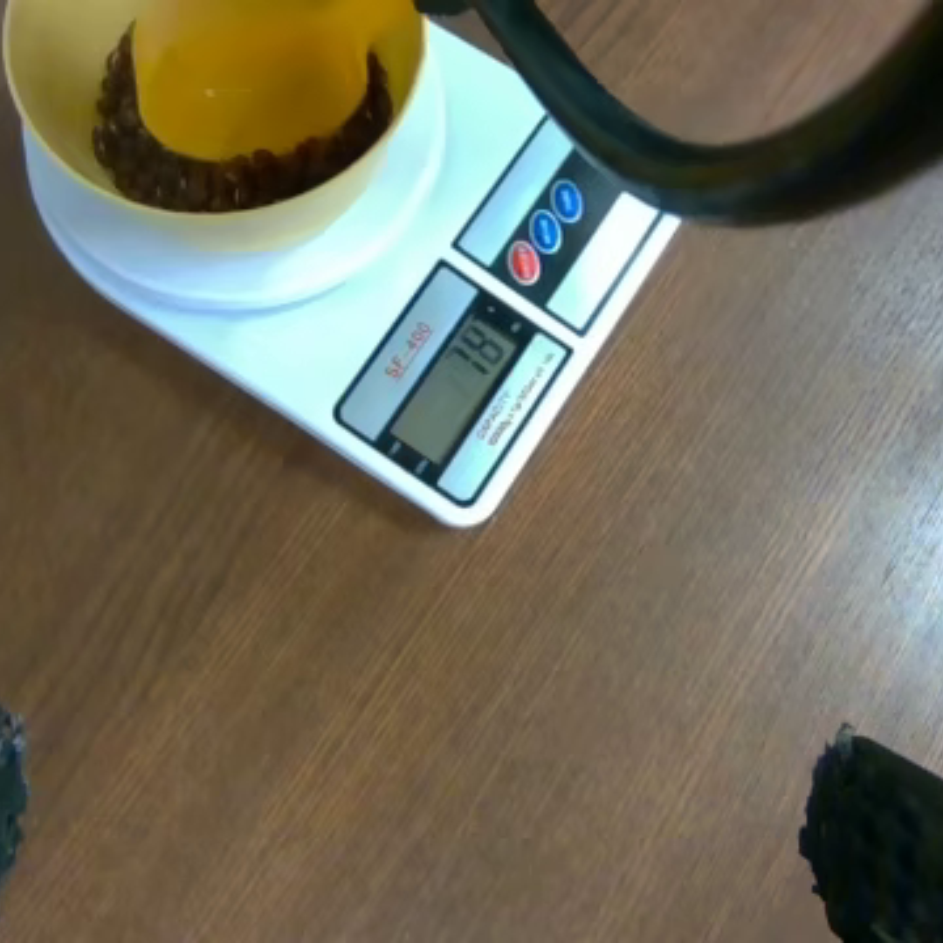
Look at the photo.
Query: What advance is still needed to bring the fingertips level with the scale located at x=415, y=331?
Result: About 20.9cm
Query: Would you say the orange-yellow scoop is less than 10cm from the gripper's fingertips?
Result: No
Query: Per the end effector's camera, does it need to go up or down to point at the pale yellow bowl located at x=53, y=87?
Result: Up
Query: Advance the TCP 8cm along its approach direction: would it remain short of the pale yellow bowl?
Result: Yes
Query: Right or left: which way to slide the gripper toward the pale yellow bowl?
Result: Left
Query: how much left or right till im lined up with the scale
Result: Left by 0.6cm
